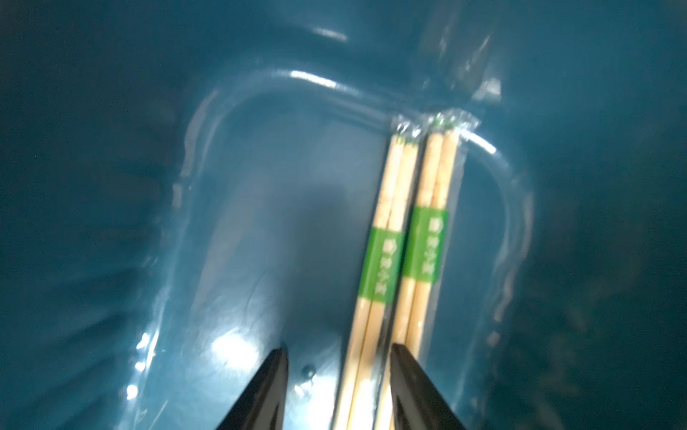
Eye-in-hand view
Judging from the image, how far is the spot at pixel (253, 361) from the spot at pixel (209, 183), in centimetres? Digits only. 7.0
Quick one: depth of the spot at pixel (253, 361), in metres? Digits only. 0.099
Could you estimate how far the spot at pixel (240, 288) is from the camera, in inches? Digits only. 3.8
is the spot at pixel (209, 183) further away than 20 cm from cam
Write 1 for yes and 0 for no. 0
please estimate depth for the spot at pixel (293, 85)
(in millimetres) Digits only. 93
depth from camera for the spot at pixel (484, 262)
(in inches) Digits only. 4.0
